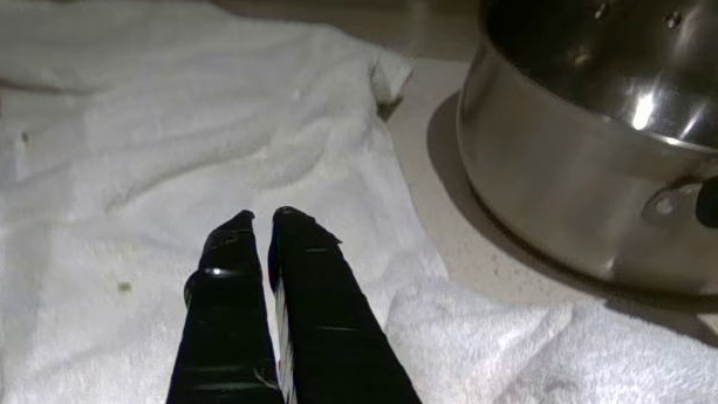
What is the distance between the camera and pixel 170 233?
44.2 centimetres

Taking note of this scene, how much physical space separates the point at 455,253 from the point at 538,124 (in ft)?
0.305

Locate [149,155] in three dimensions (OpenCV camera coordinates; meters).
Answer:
(-0.139, -0.032, 0.490)

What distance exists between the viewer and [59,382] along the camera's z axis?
0.351m

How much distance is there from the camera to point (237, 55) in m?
0.591

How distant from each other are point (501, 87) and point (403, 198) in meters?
0.095

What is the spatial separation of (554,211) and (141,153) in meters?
0.257

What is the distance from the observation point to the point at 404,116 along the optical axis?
58.4cm

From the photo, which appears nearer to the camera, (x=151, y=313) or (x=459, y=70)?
(x=151, y=313)

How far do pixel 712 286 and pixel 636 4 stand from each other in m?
0.238

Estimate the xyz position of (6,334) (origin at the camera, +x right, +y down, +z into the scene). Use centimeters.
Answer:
(-18.4, 6.8, 36.7)

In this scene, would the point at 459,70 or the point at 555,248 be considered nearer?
the point at 555,248

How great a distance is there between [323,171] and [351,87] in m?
0.089

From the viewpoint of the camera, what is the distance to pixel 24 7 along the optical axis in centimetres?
63.8

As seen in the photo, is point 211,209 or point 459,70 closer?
point 211,209

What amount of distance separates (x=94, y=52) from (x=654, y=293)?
434 millimetres

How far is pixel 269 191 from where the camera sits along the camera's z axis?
483mm

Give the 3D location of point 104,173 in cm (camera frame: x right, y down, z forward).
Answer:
(-16.3, -1.9, 47.0)

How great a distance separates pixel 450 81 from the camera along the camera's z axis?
628 mm

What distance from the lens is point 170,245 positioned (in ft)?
1.428

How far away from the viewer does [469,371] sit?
347 mm
